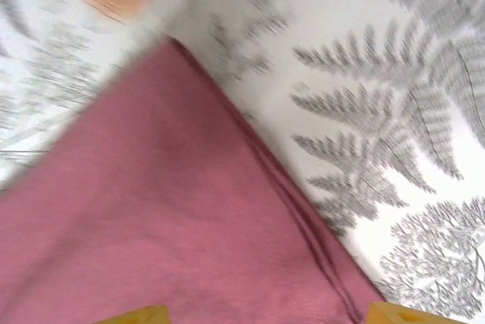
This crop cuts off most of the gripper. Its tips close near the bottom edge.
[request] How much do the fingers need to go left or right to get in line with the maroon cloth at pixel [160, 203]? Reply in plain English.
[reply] Close to 5.4cm to the left.
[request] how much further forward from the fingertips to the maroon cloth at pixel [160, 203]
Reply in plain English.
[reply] Around 7.9cm to go.
